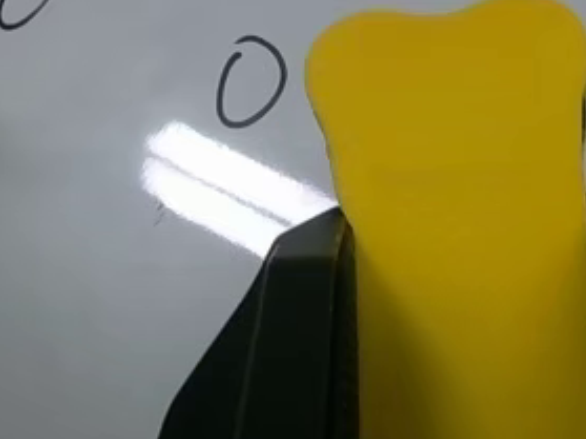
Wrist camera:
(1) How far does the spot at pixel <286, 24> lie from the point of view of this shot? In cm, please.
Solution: 20.6
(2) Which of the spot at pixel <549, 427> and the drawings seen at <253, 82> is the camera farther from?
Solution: drawings seen at <253, 82>
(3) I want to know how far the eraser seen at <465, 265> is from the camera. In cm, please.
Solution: 9.1
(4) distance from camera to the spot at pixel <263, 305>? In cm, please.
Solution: 7.8
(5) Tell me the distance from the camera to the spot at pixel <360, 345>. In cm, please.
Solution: 9.4
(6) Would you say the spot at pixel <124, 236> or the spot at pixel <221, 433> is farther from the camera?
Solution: spot at pixel <124, 236>
